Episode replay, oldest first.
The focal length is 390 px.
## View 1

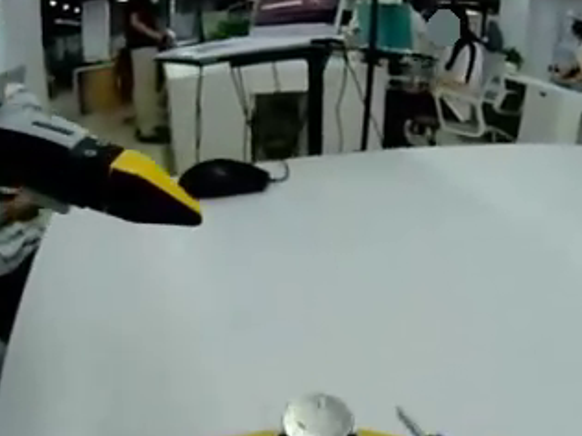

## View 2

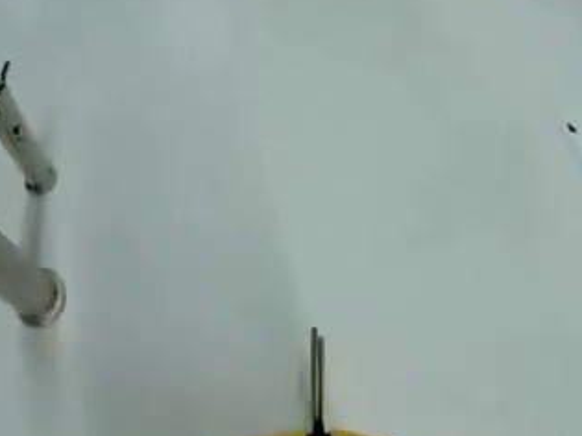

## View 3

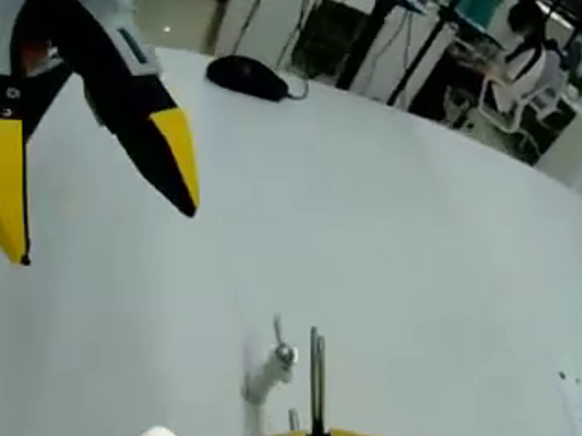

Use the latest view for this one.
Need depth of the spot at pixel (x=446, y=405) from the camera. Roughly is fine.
28 centimetres

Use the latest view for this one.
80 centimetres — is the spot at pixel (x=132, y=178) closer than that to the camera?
yes

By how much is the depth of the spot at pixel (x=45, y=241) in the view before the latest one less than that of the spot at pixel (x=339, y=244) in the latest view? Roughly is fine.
21 centimetres

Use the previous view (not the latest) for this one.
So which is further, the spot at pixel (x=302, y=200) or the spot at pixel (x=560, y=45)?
the spot at pixel (x=560, y=45)

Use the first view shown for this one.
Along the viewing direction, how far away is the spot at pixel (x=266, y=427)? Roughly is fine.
19 centimetres

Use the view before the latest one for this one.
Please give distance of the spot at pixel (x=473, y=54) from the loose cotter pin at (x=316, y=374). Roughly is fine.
28 centimetres

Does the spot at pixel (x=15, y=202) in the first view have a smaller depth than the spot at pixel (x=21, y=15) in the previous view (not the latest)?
no

